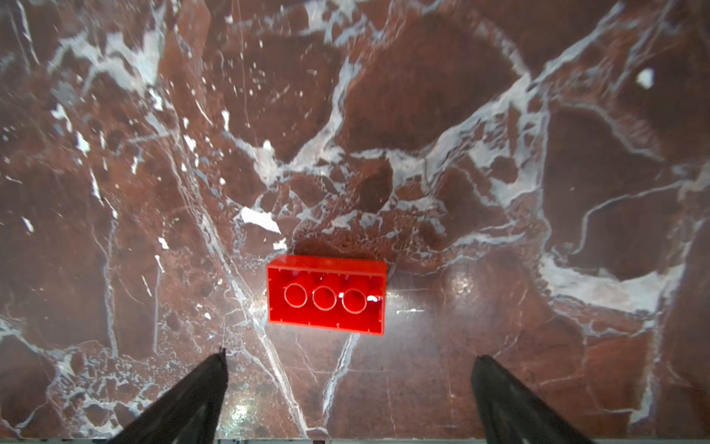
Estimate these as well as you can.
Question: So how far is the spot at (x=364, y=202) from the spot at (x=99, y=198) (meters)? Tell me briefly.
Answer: The spot at (x=364, y=202) and the spot at (x=99, y=198) are 0.185 m apart.

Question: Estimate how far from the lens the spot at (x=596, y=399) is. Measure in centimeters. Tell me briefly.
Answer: In this image, the depth of the spot at (x=596, y=399) is roughly 14.0 cm.

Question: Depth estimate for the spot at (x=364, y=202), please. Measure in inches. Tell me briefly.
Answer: The spot at (x=364, y=202) lies at roughly 5.6 in from the camera.

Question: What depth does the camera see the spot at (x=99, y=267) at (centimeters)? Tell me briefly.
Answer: From where the picture was taken, the spot at (x=99, y=267) is about 18.5 cm away.

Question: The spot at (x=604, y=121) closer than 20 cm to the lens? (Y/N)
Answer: Y

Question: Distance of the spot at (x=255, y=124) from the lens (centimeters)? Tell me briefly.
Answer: Seen from the camera, the spot at (x=255, y=124) lies at a depth of 14.6 cm.

